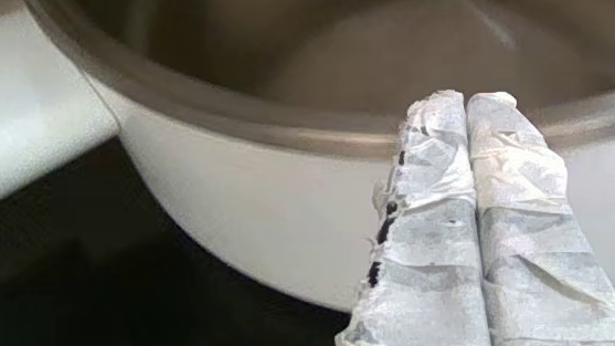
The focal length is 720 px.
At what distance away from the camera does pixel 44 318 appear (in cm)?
29.4

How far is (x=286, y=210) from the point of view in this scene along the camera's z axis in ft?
0.723

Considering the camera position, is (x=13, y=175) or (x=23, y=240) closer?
(x=13, y=175)

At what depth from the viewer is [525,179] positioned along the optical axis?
98 mm

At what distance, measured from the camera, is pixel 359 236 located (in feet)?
0.719

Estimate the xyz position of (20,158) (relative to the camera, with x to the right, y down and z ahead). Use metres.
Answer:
(-0.093, -0.005, 0.250)

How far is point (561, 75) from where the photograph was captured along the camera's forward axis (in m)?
0.306

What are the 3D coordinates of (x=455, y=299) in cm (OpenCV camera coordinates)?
(1.7, 1.5, 8.2)

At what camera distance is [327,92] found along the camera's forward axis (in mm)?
324

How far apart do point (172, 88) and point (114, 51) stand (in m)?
0.027

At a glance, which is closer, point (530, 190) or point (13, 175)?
point (530, 190)

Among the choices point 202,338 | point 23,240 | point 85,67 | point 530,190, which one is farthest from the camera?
point 23,240

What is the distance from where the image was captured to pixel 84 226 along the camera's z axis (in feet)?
1.050

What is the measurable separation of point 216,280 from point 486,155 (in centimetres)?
20.3

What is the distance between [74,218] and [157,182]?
2.65 inches

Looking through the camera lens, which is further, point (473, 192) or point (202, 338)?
point (202, 338)

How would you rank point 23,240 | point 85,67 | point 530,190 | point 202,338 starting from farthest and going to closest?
point 23,240 → point 202,338 → point 85,67 → point 530,190

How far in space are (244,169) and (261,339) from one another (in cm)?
8.7

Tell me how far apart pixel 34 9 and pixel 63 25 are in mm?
15

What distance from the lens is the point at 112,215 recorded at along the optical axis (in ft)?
1.052

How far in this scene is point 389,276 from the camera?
0.085 m

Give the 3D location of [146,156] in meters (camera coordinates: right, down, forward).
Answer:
(-0.055, -0.006, 0.258)

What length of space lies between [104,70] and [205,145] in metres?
0.041
